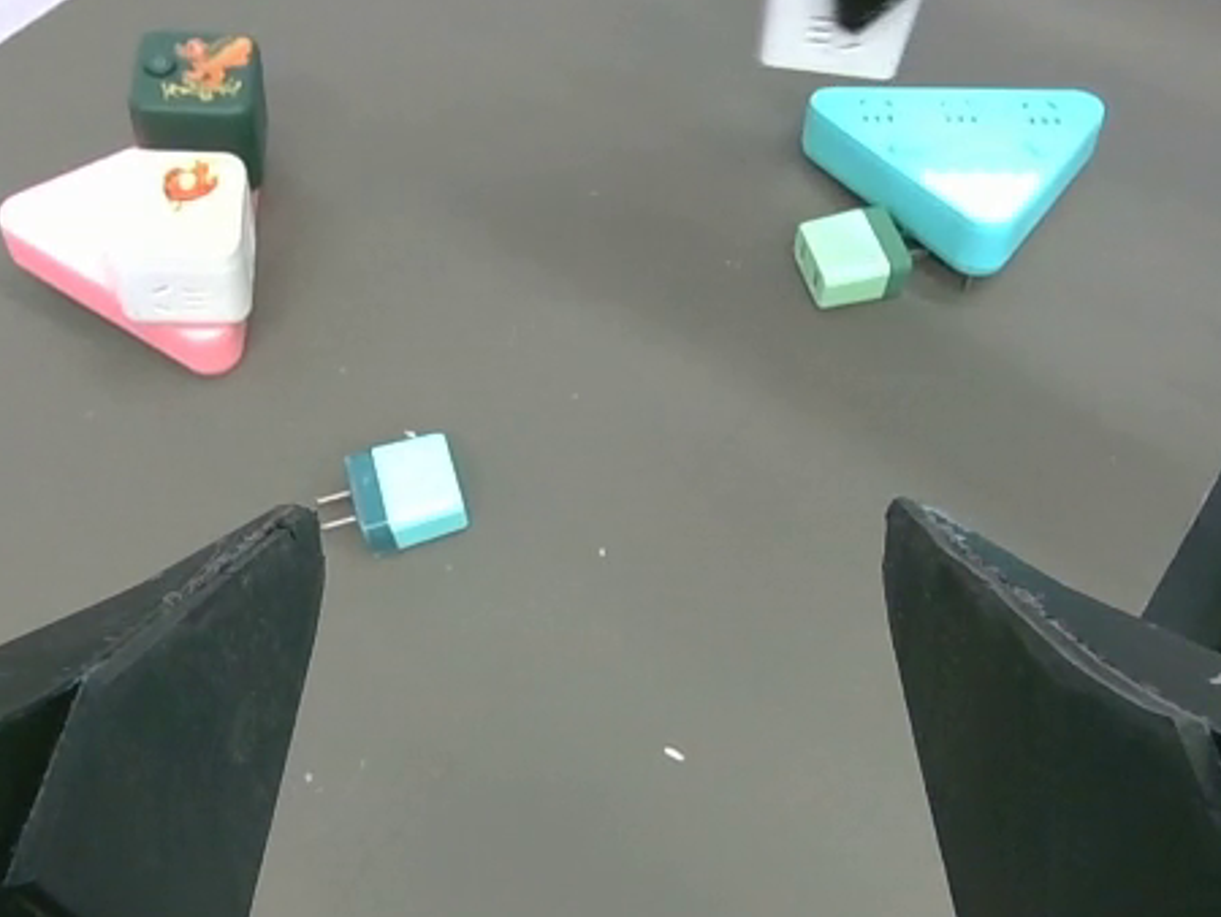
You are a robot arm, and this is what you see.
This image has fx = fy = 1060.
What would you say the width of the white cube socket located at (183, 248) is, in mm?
60 mm
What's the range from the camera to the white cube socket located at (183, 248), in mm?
447 mm
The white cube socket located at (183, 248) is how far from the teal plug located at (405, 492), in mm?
140 mm
